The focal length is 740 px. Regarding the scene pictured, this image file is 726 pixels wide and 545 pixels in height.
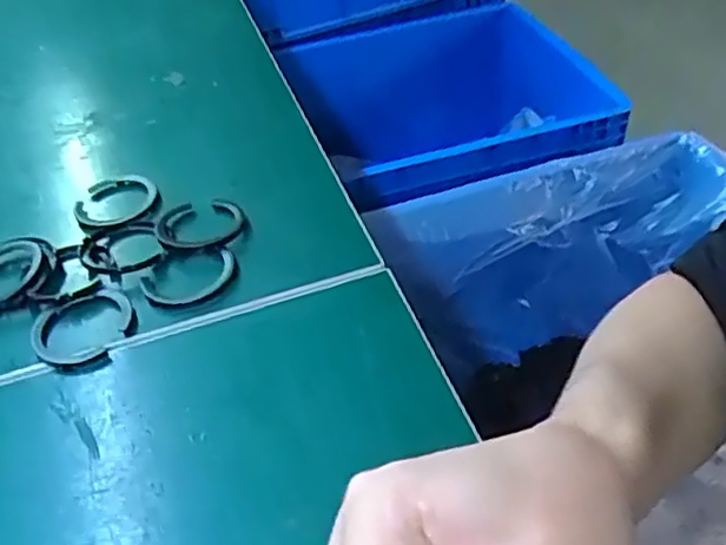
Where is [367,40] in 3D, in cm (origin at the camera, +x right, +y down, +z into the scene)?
(0.7, -38.1, 121.7)

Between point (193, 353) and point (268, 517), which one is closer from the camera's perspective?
point (268, 517)

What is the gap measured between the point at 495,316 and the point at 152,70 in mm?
623

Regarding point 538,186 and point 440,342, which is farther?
point 440,342

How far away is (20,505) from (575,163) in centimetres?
77.8

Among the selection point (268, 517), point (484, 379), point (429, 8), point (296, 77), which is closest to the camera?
point (268, 517)

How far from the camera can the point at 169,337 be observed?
1.208 ft

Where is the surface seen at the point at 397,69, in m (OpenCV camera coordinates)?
(0.060, -0.349, 1.272)

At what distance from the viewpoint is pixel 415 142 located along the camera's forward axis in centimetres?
137.9

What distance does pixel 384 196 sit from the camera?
0.933m

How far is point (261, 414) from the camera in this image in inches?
13.07

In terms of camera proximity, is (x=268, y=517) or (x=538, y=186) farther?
(x=538, y=186)

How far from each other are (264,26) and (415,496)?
1.116 meters

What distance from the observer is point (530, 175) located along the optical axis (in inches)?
36.11

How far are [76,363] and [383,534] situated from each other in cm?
21.9

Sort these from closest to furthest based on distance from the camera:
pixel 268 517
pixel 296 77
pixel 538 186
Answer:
1. pixel 268 517
2. pixel 538 186
3. pixel 296 77

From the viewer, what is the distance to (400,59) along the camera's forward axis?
126.1 centimetres

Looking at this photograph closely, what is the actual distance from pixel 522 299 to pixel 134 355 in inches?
28.65

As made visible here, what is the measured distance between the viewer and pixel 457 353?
3.511 ft

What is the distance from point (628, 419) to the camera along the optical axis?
0.791ft

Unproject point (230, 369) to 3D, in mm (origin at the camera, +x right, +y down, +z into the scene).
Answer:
(-63, 46, 350)

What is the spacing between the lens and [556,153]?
1012 millimetres

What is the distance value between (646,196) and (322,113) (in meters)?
0.536
